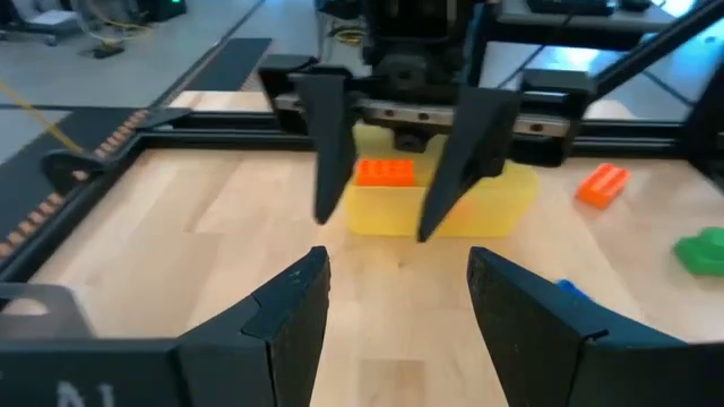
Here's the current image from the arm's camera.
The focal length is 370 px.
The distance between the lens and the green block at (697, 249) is 33.3 cm.
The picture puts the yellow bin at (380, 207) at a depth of 34.1 cm.
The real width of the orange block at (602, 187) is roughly 3.5 cm.
